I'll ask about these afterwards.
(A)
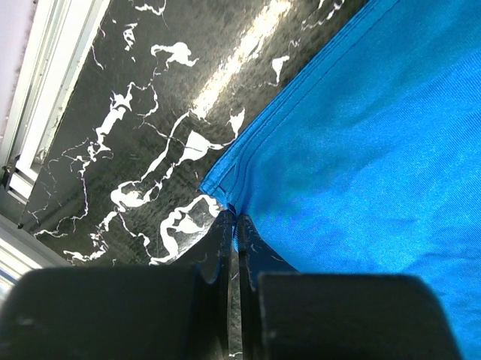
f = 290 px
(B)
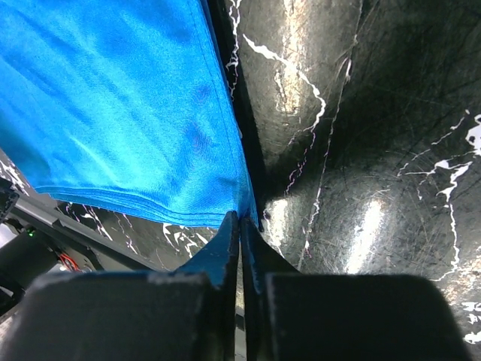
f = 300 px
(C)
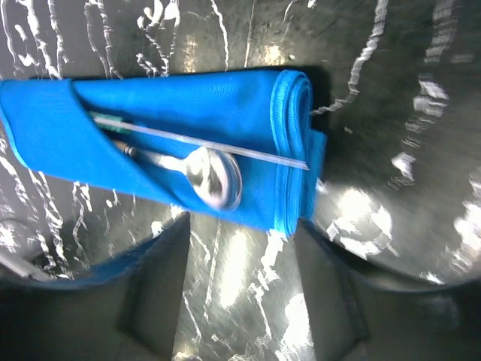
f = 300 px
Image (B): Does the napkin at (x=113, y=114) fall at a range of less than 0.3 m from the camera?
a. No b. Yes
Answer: b. Yes
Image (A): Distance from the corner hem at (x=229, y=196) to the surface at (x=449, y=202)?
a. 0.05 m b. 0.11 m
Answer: b. 0.11 m
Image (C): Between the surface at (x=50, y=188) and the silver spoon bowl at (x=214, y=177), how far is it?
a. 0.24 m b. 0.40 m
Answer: a. 0.24 m
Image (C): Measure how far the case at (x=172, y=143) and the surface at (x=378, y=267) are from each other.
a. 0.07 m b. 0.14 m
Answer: b. 0.14 m
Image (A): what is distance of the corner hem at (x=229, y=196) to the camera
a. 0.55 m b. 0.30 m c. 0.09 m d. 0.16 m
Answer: d. 0.16 m
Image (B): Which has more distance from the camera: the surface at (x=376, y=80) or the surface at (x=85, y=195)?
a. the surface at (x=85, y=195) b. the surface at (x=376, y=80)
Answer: a. the surface at (x=85, y=195)
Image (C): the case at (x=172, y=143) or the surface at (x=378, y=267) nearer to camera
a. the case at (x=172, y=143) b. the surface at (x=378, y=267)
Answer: b. the surface at (x=378, y=267)
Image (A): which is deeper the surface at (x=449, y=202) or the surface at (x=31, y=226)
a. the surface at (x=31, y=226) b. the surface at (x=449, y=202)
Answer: a. the surface at (x=31, y=226)
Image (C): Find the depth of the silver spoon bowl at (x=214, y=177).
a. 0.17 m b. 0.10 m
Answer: a. 0.17 m
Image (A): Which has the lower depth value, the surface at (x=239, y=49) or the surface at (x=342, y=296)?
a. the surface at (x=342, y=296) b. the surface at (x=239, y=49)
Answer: a. the surface at (x=342, y=296)
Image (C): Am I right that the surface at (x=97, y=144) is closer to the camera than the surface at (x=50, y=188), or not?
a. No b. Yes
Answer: b. Yes
